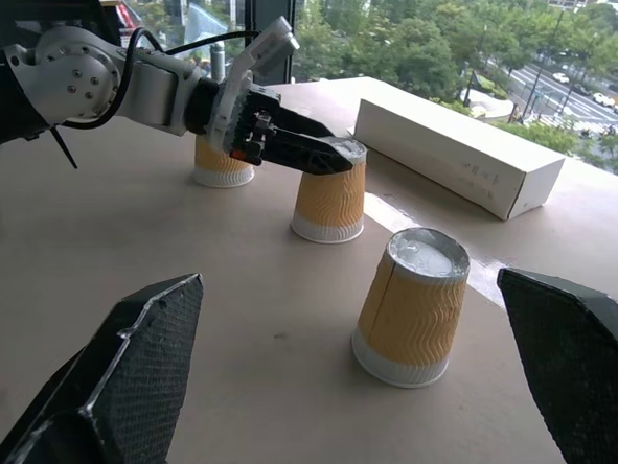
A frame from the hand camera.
<question>Depth estimate for point (10, 44), please. [centimetres] Leave out the unit.</question>
<answer>30.4</answer>
<question>Depth estimate for point (361, 219), please. [centimetres] Leave out the unit.</question>
<answer>39.9</answer>
<question>Depth estimate for point (381, 381), please. [centimetres] Leave out the unit.</question>
<answer>25.9</answer>
<question>Depth estimate for point (358, 166), please. [centimetres] Leave out the unit.</question>
<answer>37.1</answer>
<question>Depth estimate for point (616, 367), please. [centimetres] Leave out the unit.</question>
<answer>6.3</answer>
<question>Depth estimate for point (485, 262), please. [centimetres] Leave out the unit.</question>
<answer>37.8</answer>
<question>From this vantage point, how far off is point (589, 430) (centimetres)? Leave out the unit.</question>
<answer>6.9</answer>
